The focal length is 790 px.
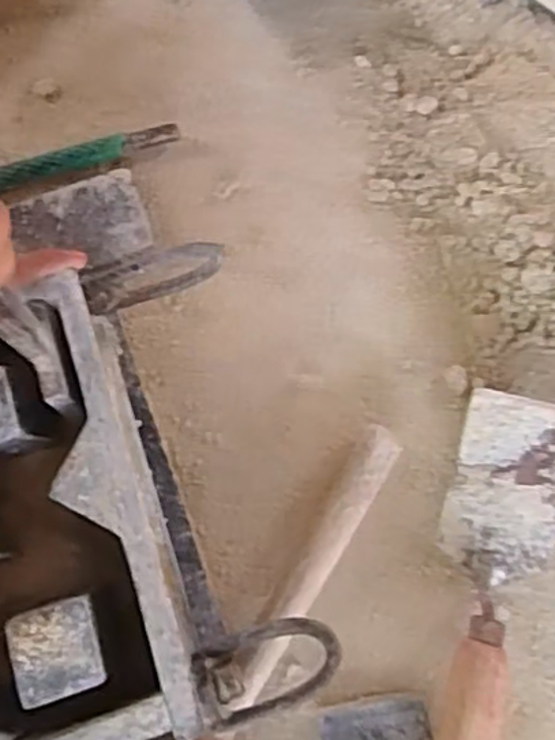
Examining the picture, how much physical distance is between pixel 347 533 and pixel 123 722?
7.10 inches

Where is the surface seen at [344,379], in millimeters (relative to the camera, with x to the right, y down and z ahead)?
(44, 3, 552)

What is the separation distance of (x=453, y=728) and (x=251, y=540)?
0.497 feet

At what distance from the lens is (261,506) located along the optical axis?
52.9 cm

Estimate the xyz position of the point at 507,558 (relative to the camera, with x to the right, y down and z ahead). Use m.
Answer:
(0.140, 0.112, 0.521)

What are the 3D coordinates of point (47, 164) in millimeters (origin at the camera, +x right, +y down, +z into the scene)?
(-173, -155, 560)

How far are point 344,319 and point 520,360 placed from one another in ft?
0.40

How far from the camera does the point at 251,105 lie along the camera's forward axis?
0.60m

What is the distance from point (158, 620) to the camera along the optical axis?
0.38m

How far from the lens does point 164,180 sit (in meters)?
0.58

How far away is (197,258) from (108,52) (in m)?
0.25

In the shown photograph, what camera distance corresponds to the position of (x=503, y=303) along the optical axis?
55.8 centimetres

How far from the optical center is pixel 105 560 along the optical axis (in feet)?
1.46

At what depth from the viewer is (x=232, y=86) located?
1.977ft

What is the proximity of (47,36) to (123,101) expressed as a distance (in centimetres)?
9.5

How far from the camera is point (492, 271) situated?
1.848 ft

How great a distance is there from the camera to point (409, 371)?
0.56 metres

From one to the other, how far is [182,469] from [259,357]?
0.09 metres
